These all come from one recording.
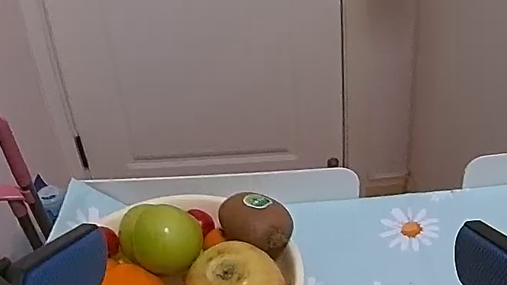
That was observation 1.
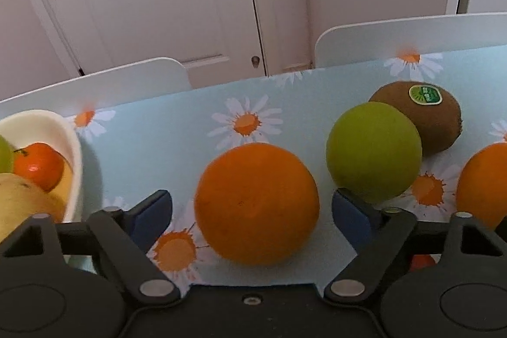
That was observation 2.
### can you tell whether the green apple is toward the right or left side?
Right.

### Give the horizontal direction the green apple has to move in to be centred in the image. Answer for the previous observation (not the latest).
Right.

